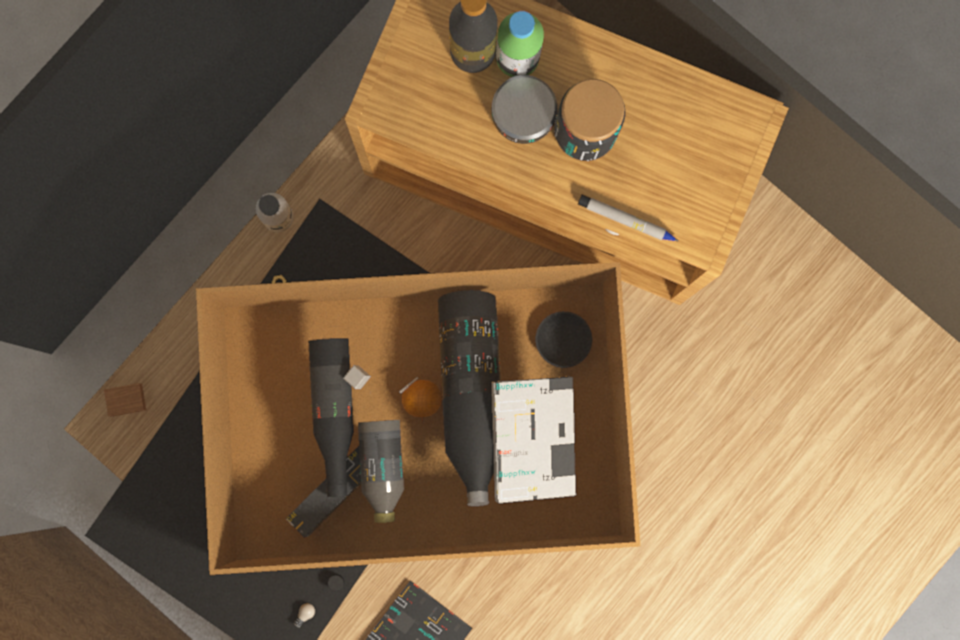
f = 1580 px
Need to know if point (x=394, y=321) is further from the camera than the bottle near (x=519, y=44).
A) Yes
B) No
Answer: A
How much distance separates the camera from the jar near (x=589, y=119)?
A) 194 cm
B) 117 cm
C) 321 cm
Answer: A
The bottle near (x=519, y=44) is how far from point (x=503, y=603)?
A) 90 cm
B) 26 cm
C) 59 cm
D) 39 cm
Answer: A
What's the depth of point (x=503, y=603) in this frame?
A) 420 cm
B) 138 cm
C) 733 cm
D) 241 cm
Answer: D
I'd like to know the distance between the jar near (x=589, y=119) and point (x=394, y=321).
A) 62 cm
B) 119 cm
Answer: A
Would you say point (x=609, y=400) lies more than 100 cm from where the camera is?
A) No
B) Yes
Answer: B
Compute the norm of the vector from point (x=609, y=400) to point (x=415, y=13).
A) 146 cm
B) 70 cm
C) 305 cm
Answer: B
Depth reading at point (x=415, y=13)?
A) 384 cm
B) 61 cm
C) 113 cm
D) 208 cm
Answer: D
